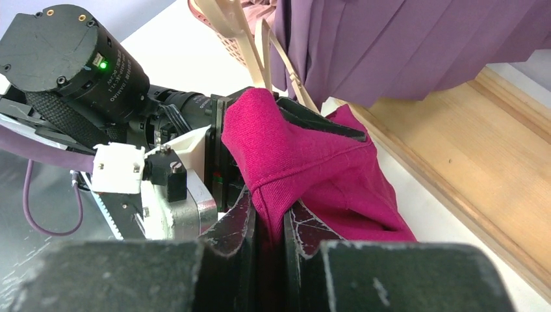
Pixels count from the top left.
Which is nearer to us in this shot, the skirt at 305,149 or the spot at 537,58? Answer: The skirt at 305,149
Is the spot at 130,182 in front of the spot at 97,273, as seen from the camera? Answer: No
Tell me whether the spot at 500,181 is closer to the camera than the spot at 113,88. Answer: No
